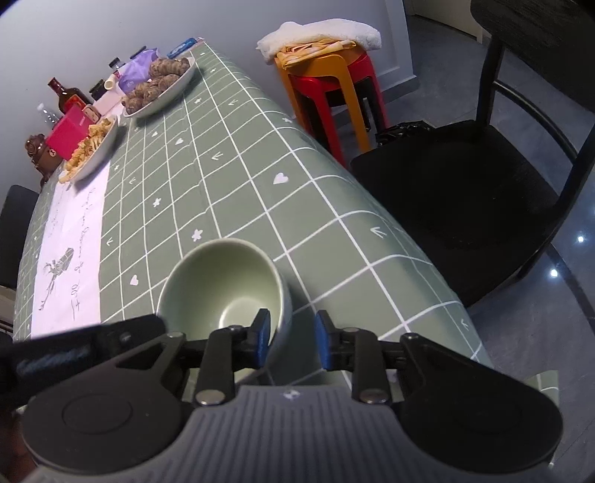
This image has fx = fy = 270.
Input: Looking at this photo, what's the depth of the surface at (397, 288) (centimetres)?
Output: About 18 cm
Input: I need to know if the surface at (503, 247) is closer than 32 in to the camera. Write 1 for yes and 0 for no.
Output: 1
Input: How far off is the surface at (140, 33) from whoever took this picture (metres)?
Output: About 0.59 m
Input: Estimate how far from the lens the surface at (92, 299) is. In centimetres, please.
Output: About 29 cm
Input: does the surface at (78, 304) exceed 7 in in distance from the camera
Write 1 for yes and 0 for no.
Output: 1
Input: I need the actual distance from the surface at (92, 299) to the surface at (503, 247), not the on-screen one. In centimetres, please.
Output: About 69 cm
